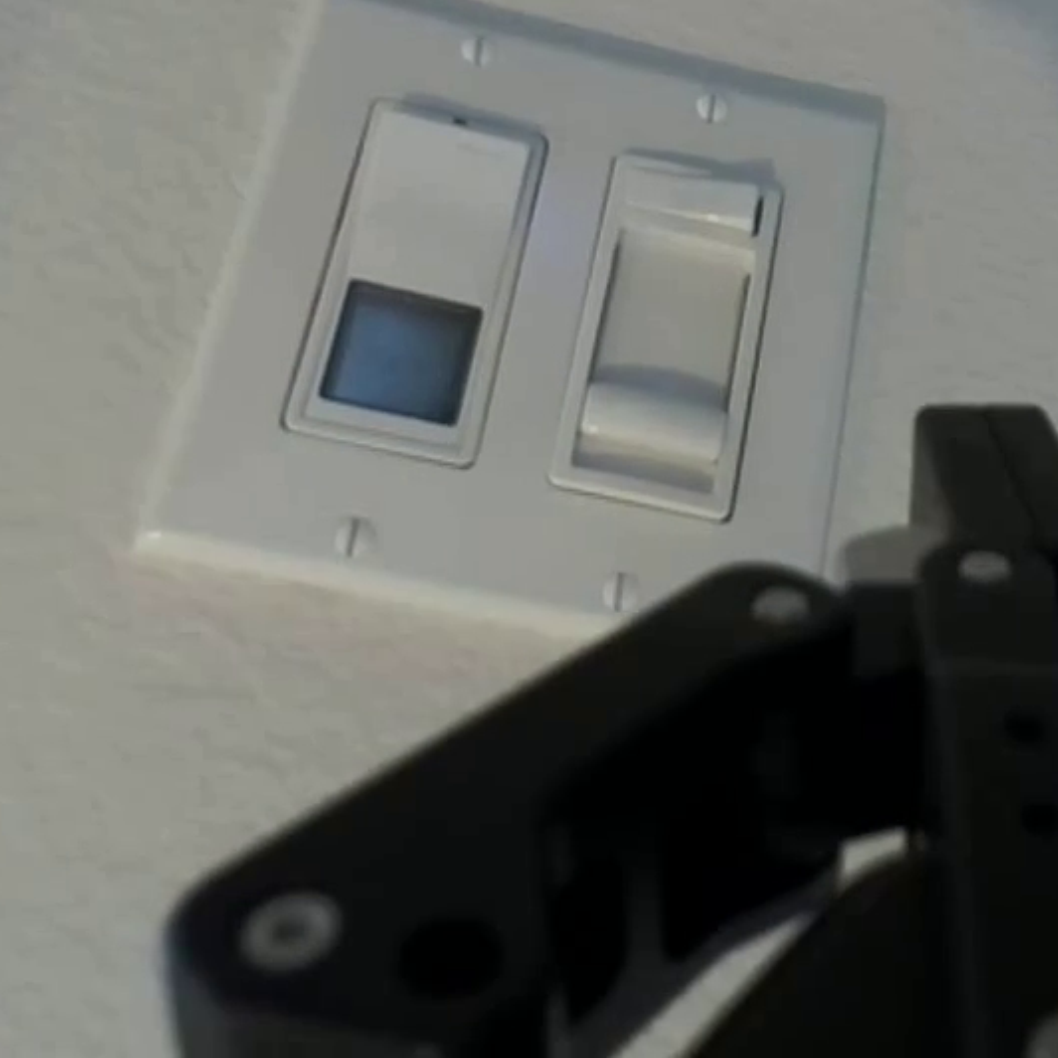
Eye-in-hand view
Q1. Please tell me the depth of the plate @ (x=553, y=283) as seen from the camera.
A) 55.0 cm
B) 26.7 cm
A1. B) 26.7 cm

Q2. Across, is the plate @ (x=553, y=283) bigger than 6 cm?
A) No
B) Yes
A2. B) Yes

